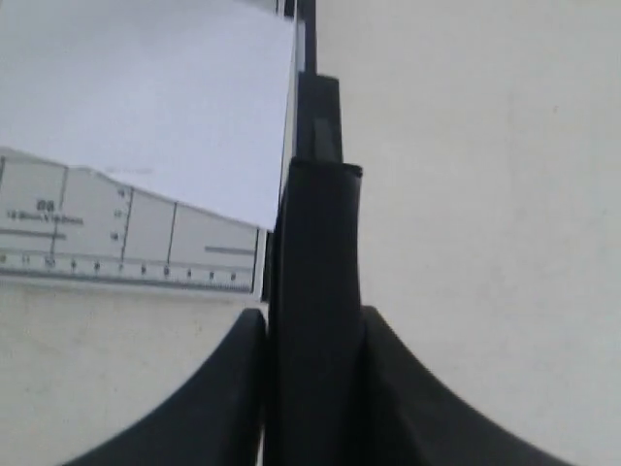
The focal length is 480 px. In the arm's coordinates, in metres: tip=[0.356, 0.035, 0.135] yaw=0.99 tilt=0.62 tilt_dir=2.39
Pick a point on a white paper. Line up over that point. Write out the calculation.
White paper: pixel (160, 94)
Spot straight below the gripper: (307, 340)
Offset right in the image: about -0.062 m
Offset up in the image: about 0.116 m
Image right, in the arm's axes = (cos(yaw), sin(yaw)) = (cos(0.99), sin(0.99)) = (0.549, 0.836)
Image up, in the arm's axes = (-sin(yaw), cos(yaw)) = (-0.836, 0.549)
Move = offset right * image right + offset up * image up = -0.062 * (0.549, 0.836) + 0.116 * (-0.836, 0.549) = (-0.131, 0.012) m
Goal = tip + move = (0.356, 0.035) + (-0.131, 0.012) = (0.225, 0.047) m
Length of the move = sqrt((-0.131)^2 + 0.012^2) = 0.132 m
Lined up before moving (within 0.02 m)? 0.132 >= 0.02, so no
